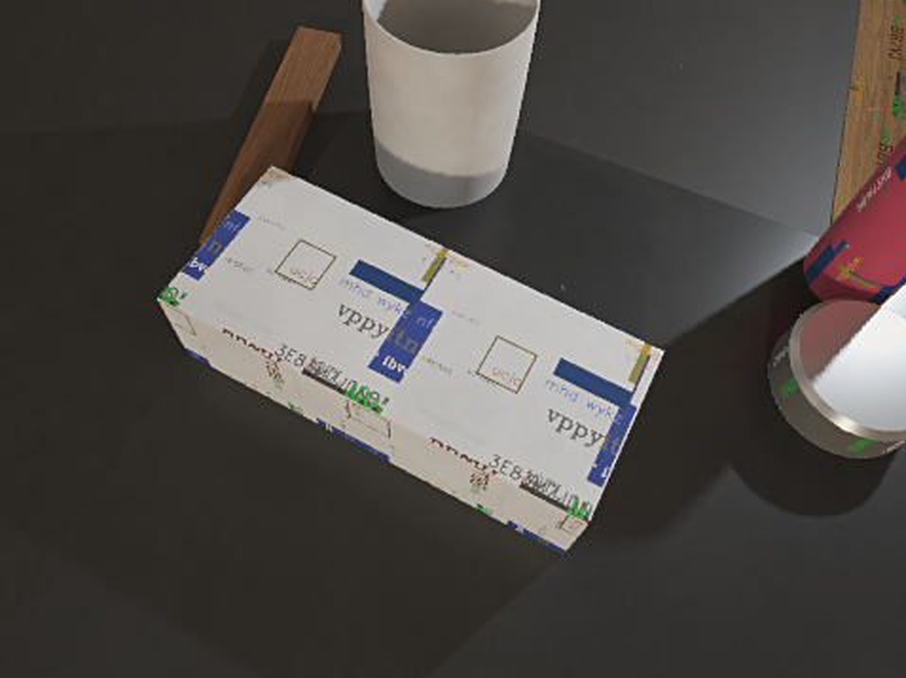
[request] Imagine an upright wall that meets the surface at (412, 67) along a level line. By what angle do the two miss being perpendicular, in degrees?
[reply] Approximately 90°
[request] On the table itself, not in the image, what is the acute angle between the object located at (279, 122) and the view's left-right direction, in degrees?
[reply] Approximately 78°
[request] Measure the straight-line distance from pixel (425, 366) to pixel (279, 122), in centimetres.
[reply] Approximately 22.2 cm
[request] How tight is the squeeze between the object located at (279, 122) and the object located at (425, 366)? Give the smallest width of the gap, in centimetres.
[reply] Approximately 0.6 cm
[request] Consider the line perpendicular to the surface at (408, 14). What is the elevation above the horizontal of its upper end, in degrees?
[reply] Approximately 1°
